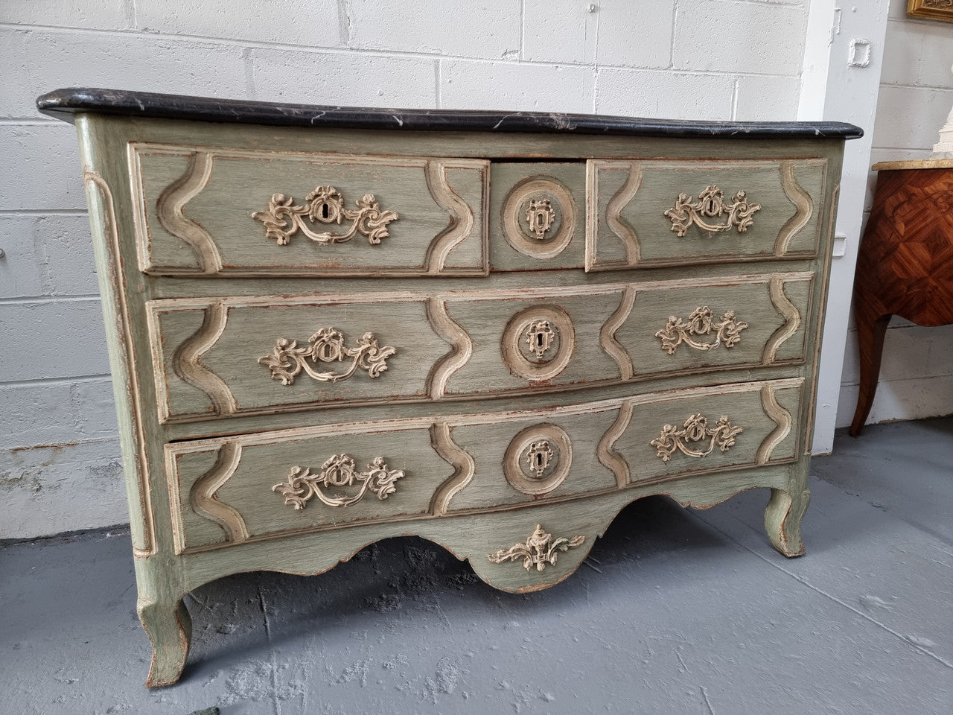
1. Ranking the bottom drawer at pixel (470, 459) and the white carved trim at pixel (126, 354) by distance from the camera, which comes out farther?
the bottom drawer
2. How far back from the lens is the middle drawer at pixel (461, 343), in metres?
1.346 metres
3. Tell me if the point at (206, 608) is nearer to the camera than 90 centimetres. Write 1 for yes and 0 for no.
0
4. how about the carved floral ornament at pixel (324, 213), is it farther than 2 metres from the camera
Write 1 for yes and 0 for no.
0
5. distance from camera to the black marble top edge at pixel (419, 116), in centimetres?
124.0 centimetres
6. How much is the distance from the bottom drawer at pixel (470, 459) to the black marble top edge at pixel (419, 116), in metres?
0.562 metres
